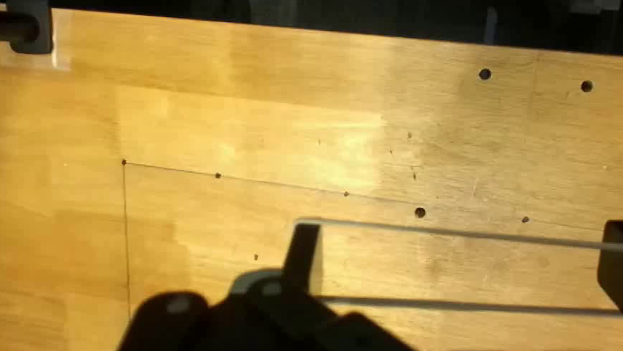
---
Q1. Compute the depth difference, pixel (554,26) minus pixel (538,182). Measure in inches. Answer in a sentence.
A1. It's 25.5 inches farther away.

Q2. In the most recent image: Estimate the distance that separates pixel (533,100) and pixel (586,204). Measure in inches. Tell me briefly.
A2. Around 3.9 inches.

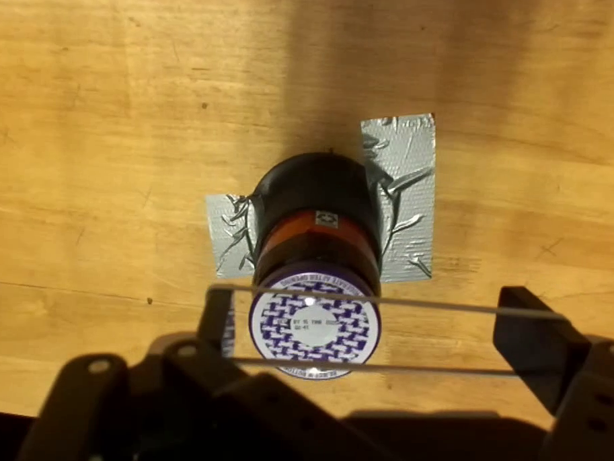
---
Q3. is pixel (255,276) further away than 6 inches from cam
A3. yes

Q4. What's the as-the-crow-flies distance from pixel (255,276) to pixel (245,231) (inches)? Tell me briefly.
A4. Around 4.3 inches.

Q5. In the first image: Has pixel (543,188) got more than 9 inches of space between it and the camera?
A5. yes

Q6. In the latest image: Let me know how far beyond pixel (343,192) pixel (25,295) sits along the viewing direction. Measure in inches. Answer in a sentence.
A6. My estimate is 3.5 inches.

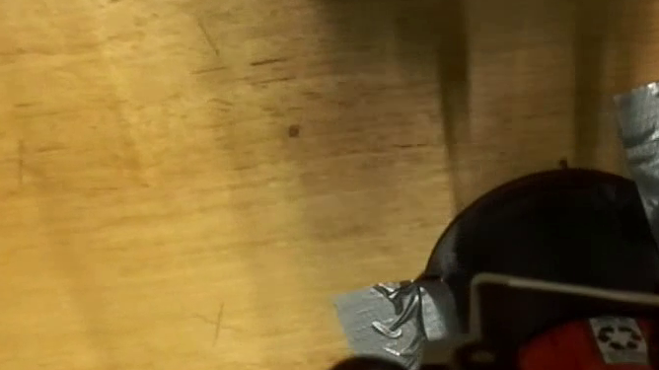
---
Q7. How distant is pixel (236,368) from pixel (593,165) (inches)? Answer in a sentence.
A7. That's roughly 6.2 inches.

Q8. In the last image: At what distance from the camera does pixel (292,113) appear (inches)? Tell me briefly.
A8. About 9.7 inches from the camera.

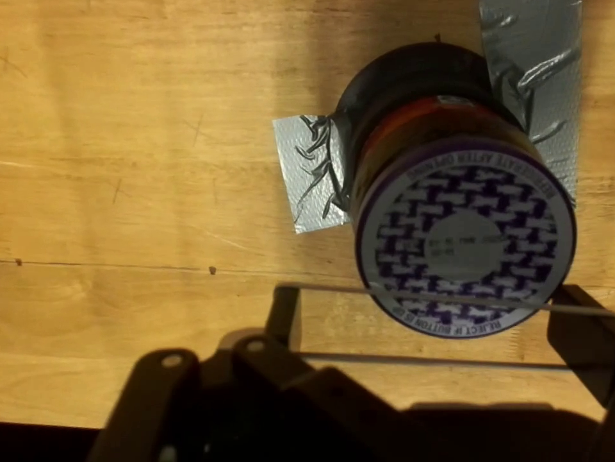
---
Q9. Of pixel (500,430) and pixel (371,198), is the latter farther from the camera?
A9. yes

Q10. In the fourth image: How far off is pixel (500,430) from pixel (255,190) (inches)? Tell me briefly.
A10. Roughly 8.7 inches.

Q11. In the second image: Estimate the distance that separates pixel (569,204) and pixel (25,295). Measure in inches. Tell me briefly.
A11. Roughly 17.0 inches.

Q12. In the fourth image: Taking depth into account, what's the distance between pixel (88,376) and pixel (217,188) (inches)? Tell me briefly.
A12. About 7.5 inches, straight-line.

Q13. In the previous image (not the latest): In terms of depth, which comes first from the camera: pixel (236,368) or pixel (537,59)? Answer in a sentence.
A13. The nearer one is pixel (537,59).

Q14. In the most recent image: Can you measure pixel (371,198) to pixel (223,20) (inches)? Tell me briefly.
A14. Roughly 6.5 inches.

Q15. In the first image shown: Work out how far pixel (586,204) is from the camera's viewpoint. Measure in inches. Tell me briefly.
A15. Somewhere near 16.5 inches.

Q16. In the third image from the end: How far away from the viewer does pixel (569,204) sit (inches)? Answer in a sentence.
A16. It's about 14.1 inches away.

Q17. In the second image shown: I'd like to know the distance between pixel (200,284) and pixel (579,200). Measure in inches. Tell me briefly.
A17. Approximately 11.2 inches.

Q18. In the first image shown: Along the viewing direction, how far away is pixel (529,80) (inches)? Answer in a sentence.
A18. Its depth is about 16.2 inches.

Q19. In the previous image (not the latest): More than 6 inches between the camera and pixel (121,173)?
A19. yes

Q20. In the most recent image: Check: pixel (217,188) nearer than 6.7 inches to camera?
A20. no

